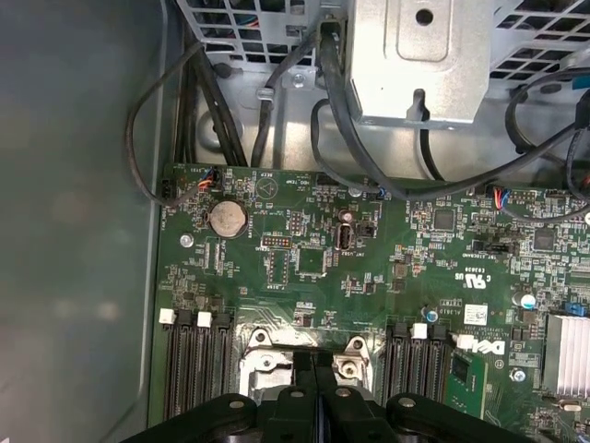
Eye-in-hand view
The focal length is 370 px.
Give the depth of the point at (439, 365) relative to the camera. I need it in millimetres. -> approximately 204 millimetres
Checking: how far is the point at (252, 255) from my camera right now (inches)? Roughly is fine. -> approximately 8 inches
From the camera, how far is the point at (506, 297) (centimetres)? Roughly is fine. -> approximately 21 centimetres
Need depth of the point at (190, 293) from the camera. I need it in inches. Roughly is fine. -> approximately 8 inches
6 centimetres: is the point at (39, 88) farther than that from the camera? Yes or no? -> yes
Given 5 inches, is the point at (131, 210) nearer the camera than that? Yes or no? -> no
